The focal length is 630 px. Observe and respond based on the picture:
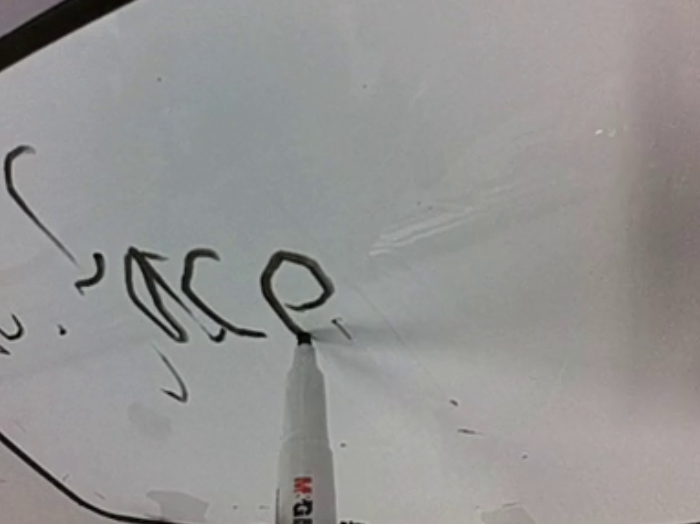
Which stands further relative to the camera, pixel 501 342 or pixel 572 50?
pixel 501 342

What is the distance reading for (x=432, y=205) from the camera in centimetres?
11.1

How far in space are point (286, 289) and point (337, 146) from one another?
0.130 ft

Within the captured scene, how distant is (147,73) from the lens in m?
0.102

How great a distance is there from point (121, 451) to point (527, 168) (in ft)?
0.600

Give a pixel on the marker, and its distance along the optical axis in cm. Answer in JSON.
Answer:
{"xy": [304, 431], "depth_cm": 11.5}

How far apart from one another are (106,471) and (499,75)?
220 mm

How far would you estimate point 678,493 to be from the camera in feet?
0.549

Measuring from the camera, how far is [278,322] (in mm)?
142

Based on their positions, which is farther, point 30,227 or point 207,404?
point 207,404

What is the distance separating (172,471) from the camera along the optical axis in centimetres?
21.8

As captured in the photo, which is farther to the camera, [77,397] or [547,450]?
[77,397]

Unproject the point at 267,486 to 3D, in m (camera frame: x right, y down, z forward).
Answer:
(-0.028, 0.078, 0.208)

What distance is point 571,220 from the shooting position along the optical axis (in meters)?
0.107

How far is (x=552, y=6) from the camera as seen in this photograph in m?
0.081

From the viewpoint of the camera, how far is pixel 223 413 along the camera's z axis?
17.7cm

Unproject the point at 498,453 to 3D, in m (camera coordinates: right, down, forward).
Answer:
(0.041, 0.053, 0.165)

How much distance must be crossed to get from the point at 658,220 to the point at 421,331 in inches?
2.18
